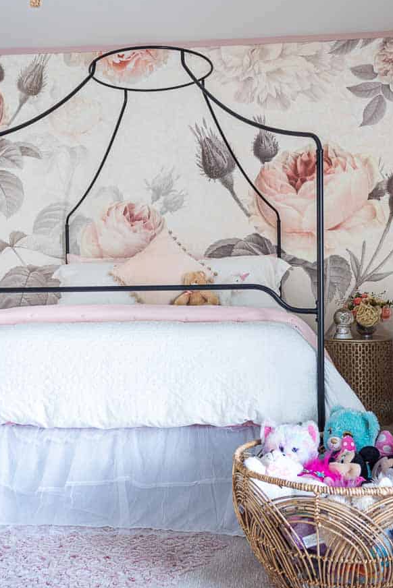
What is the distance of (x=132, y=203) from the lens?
3.99m

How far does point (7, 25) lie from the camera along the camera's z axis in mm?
3708

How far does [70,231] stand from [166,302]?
3.17 feet

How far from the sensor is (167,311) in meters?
2.62

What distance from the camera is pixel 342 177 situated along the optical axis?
3891 millimetres

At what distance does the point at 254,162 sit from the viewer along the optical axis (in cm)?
394

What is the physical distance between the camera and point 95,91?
401 centimetres

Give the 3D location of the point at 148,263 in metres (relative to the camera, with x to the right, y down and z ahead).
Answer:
(-0.26, -0.16, 3.42)

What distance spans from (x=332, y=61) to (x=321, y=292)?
2.22 m

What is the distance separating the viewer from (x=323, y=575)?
149 cm

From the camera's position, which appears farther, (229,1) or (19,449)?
(229,1)

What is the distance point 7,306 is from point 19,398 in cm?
216

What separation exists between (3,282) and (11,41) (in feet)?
4.87

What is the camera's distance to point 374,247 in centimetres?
387

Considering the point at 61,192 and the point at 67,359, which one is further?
the point at 61,192

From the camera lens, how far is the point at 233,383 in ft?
6.58

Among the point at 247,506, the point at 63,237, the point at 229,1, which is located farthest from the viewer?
the point at 63,237

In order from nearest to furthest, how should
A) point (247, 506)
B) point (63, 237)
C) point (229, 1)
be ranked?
point (247, 506) < point (229, 1) < point (63, 237)

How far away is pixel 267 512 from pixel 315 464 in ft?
0.90

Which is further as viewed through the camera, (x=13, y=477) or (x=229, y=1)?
(x=229, y=1)

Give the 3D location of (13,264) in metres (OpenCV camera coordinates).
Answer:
(-1.16, -0.19, 4.07)

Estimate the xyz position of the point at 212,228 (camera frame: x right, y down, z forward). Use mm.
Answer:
(98, -408, 3951)

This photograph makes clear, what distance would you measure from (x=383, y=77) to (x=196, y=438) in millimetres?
2772
